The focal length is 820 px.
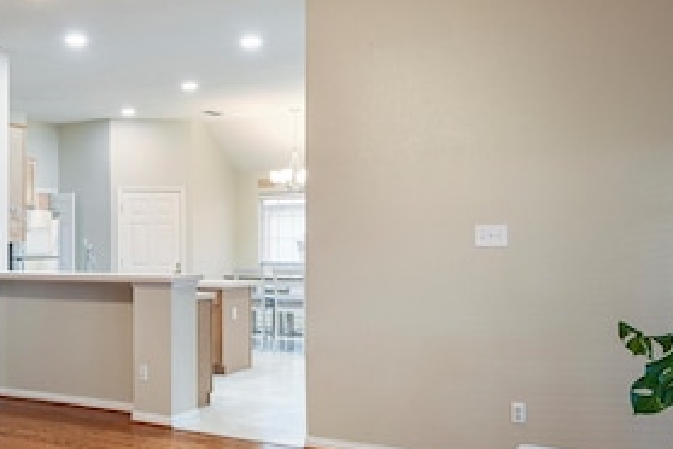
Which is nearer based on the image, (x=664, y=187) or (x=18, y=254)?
(x=664, y=187)

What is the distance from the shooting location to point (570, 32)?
4.51 meters

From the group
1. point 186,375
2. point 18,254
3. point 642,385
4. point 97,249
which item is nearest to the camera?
point 642,385

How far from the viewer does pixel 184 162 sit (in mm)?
10352

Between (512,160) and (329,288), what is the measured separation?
1.22 meters

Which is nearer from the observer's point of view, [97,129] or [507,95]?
[507,95]

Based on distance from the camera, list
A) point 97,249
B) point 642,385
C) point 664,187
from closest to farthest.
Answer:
point 642,385
point 664,187
point 97,249

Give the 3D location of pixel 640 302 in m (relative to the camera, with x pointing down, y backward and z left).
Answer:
(0.40, -4.31, -1.44)

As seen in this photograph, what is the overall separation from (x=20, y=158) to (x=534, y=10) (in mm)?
5519

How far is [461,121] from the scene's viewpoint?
184 inches

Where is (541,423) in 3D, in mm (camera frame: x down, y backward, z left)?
(1039, -4431, -1031)

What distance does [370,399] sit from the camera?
4.79 meters

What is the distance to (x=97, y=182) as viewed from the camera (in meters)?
10.1

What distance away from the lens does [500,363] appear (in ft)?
14.9

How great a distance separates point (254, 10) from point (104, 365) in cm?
279

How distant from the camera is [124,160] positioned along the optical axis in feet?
33.1

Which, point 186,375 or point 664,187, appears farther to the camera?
point 186,375

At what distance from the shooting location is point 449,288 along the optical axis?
4.65 m

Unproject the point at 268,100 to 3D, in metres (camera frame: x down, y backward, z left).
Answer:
(-1.35, -9.12, 0.78)

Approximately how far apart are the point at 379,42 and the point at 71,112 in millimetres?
5704

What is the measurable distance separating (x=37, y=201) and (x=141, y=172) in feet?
4.46

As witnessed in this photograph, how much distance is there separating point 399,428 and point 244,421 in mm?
1318

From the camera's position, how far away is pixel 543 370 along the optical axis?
4.45m
